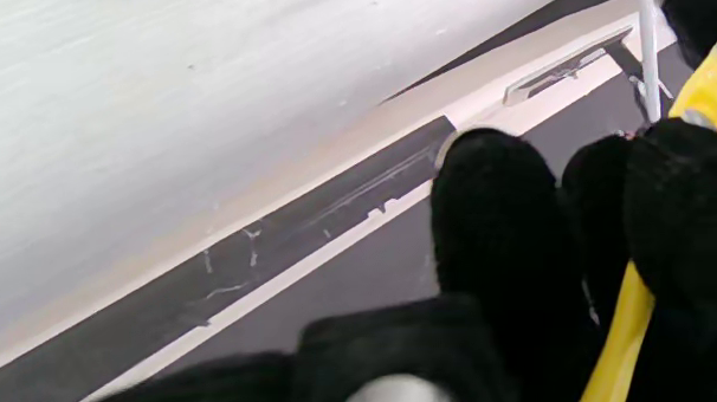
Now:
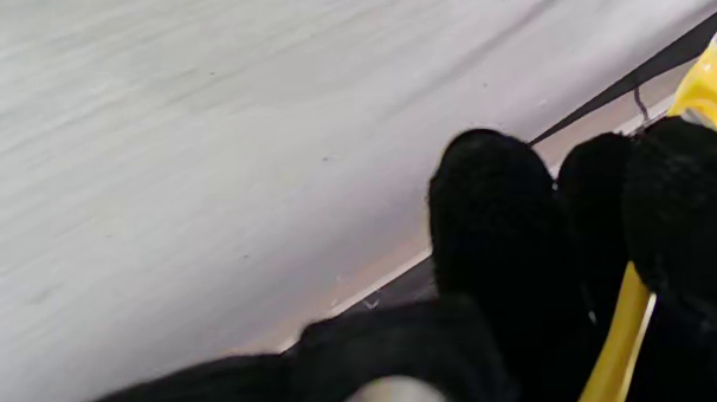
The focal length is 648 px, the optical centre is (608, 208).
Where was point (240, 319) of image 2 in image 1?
[100, 241]
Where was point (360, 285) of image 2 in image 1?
[239, 213]
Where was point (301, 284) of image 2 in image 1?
[171, 207]
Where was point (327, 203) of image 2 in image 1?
[197, 118]
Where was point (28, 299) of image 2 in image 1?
out of view
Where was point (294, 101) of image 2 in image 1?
out of view
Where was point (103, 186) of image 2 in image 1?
out of view
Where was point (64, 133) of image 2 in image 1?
out of view
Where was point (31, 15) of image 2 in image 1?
out of view
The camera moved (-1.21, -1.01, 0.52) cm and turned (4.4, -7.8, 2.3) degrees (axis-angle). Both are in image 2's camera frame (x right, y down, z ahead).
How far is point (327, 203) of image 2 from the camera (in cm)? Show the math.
In image 1: (197, 118)
Lens distortion: small
Without the rotation = (197, 118) rotated by (-4.4, 7.8, -2.3) degrees = (312, 186)
Shift in y = 186 - 203 = -17 px
Pixels from centre = 186 - 208 = -22 px
Depth = (focal length × move down - pixels from centre × move ahead) / shift = (648 × (-1.01) - (-22) × 0.52) / (-17) = (-654.48 - (-11.44)) / (-17) = -643.04 / (-17) = 37.8 cm
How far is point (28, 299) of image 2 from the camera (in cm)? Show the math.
In image 1: out of view, so can't triangulate
Depth by eye ≈ 22.4 cm
